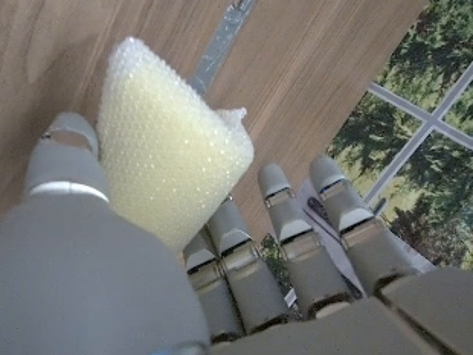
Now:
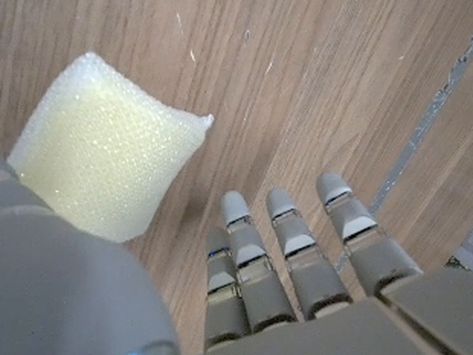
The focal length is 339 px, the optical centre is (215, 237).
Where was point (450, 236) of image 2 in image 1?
[265, 213]
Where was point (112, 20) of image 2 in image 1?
out of view
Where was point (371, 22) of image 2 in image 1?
out of view
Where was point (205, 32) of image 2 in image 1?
out of view
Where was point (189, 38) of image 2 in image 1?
out of view
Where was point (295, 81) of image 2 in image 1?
out of view
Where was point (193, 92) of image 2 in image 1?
out of view
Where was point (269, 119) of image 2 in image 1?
out of view
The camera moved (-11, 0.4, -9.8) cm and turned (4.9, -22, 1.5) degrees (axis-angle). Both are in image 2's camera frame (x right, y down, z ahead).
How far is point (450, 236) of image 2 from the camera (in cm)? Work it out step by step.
Same point in image 1: (265, 213)
Lens distortion: small
With the camera's turn undone = (265, 213) rotated by (-4.9, 22, -1.5) degrees = (413, 238)
Shift in x = 413 − 450 = -37 px
Pixels from centre = 413 − 215 = 198 px
Depth = (focal length × move right − pixels from centre × move ahead) ÷ shift = (339 × (-11) − 198 × (-9.8)) ÷ (-37) = (-3729 − (-1940.4)) ÷ (-37) = -1788.6 ÷ (-37) = 48.3 cm
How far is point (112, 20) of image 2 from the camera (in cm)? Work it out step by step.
Same point in image 1: out of view, so can't triangulate
Estimated depth ≈ 16.2 cm
